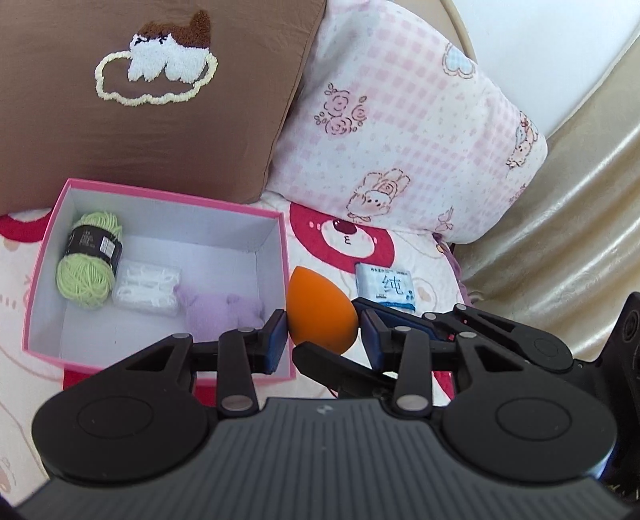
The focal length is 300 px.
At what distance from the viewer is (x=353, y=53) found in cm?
33.8

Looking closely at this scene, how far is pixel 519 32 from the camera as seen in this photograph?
1.424 feet

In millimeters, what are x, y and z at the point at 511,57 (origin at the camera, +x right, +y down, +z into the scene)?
(449, -450, 493)

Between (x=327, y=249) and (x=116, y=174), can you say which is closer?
(x=116, y=174)

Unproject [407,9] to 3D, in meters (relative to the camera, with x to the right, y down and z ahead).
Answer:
(0.132, -0.367, 0.341)

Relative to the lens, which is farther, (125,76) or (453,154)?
(453,154)

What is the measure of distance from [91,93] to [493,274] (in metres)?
1.100

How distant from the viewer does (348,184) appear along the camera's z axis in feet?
1.659

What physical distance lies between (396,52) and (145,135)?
342 mm

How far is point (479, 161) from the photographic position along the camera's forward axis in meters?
0.524

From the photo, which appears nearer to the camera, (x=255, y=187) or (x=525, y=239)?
(x=255, y=187)

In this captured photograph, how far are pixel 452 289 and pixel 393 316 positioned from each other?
1.749 feet

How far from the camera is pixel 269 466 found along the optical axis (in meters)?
0.042

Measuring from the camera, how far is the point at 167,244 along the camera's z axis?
0.383 meters

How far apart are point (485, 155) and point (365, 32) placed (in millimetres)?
347

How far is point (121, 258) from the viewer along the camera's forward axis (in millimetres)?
322

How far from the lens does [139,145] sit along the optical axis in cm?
30.2
